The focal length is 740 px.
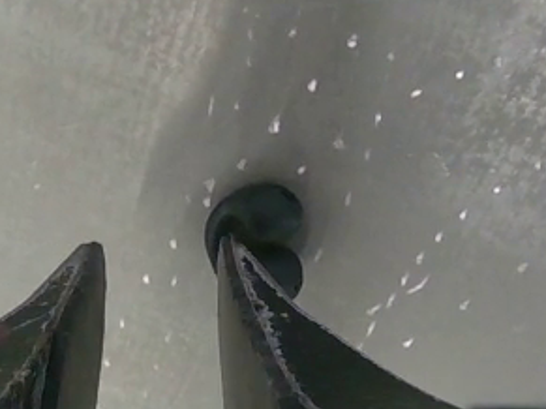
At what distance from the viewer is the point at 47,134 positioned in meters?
0.162

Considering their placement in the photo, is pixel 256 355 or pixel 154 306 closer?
pixel 256 355

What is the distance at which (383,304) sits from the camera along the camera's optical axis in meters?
0.170

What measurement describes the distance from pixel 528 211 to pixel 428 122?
0.090ft

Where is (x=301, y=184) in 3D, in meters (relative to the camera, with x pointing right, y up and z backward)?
(0.006, 0.004, -0.160)

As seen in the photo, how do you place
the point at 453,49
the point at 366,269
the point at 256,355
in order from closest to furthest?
1. the point at 256,355
2. the point at 453,49
3. the point at 366,269

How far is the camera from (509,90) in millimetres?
145

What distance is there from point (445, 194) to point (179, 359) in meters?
0.078

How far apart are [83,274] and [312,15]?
6.6 centimetres

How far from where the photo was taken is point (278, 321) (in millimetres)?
103

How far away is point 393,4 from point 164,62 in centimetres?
4.7

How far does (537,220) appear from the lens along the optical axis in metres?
0.156

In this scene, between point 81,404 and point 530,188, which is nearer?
point 81,404

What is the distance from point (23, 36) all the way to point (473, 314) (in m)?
0.115

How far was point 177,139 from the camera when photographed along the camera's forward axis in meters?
0.159

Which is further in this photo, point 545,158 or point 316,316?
point 316,316

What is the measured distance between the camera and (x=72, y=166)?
16.5 cm

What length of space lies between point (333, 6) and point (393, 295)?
0.066 m

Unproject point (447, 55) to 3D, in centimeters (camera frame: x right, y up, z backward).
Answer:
(3.3, 2.9, -14.3)

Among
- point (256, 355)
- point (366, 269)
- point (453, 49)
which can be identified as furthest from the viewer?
point (366, 269)

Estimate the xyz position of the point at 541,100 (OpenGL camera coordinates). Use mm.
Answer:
(50, 20, -145)

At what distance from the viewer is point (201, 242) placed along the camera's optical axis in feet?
0.557

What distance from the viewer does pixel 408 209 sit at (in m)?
0.159
